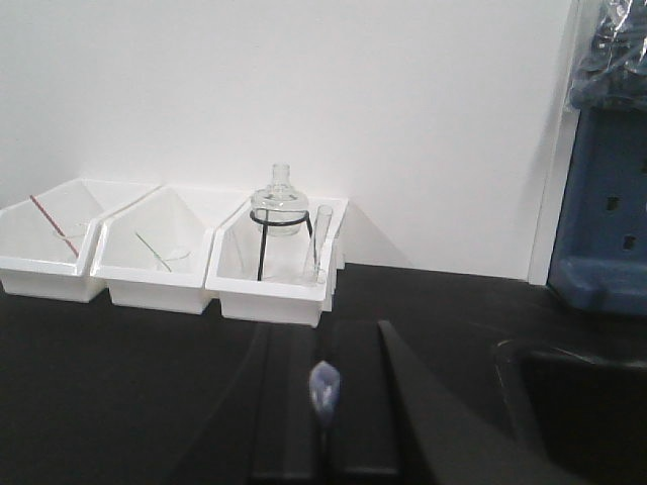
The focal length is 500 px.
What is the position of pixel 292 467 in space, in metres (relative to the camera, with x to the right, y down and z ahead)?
(-0.004, 0.034, 0.070)

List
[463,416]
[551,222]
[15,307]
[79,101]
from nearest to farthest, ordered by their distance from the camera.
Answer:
[463,416]
[15,307]
[551,222]
[79,101]

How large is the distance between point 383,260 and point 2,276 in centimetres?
55.5

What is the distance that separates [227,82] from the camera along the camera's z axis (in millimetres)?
757

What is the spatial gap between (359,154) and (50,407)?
0.513 meters

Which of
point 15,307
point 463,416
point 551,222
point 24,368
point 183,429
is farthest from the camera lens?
point 551,222

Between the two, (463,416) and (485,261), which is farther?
(485,261)

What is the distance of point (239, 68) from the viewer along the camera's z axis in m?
0.748

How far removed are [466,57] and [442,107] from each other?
74mm

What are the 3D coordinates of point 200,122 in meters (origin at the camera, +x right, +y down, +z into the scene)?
(-0.192, -0.164, 0.787)

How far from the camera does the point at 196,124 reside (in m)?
0.789

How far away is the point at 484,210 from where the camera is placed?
763 millimetres

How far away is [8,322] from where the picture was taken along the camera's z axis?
637 mm

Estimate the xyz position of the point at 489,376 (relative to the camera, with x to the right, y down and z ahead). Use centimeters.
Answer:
(18.6, 16.7, 55.9)

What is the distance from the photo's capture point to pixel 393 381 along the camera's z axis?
0.089 m

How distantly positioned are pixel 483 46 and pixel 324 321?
1.421 feet

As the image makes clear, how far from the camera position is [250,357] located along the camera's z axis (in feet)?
0.332

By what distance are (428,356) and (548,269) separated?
0.288 meters

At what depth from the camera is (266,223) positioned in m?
0.642

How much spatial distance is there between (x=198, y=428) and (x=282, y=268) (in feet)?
0.810

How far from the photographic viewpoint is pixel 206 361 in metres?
0.574

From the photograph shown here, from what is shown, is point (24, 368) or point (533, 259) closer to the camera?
point (24, 368)

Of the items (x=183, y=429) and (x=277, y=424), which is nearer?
(x=277, y=424)
